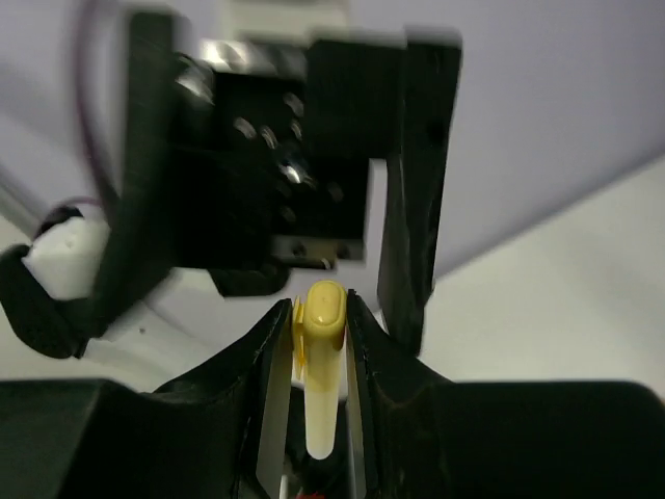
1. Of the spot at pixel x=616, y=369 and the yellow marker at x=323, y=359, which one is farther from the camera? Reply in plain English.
The farther one is the spot at pixel x=616, y=369.
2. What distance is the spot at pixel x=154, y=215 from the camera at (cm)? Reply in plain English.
13.0 centimeters.
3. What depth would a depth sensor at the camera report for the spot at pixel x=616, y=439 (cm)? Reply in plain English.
Somewhere near 3.1 centimeters.
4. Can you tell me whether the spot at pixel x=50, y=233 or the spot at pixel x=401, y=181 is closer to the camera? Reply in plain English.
The spot at pixel x=401, y=181 is nearer the lens.
